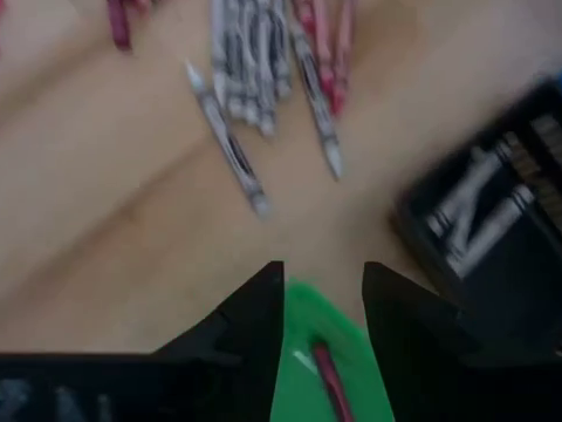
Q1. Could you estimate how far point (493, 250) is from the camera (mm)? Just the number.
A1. 230

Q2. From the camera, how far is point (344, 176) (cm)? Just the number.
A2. 22.2

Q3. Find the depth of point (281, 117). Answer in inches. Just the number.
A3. 8.7

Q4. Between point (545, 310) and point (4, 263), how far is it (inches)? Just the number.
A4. 12.1

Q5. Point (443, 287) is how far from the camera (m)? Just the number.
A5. 0.199

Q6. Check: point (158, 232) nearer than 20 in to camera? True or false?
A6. True

